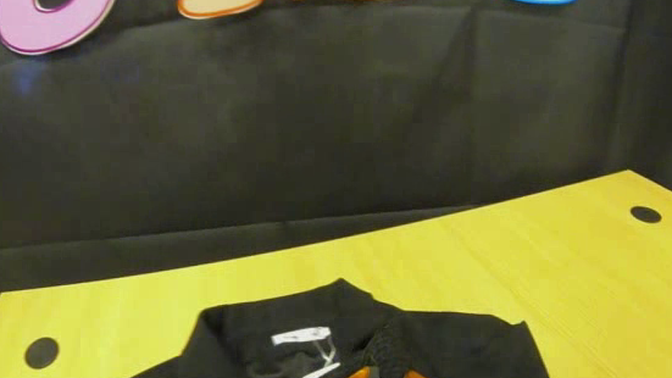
nearest pick (the surface at x=343, y=62, the surface at x=534, y=359)	the surface at x=534, y=359
depth reading for the surface at x=566, y=164	59 cm
estimated 3D distance, the surface at x=534, y=359 to the surface at x=110, y=320	42 cm
the surface at x=110, y=320 depth value	35 cm
the surface at x=127, y=79 distance from viewpoint	46 cm
est. distance the surface at x=566, y=164 to the surface at x=164, y=205	67 cm
the surface at x=610, y=142 camera depth	55 cm
the surface at x=164, y=205 distance from viewpoint	55 cm
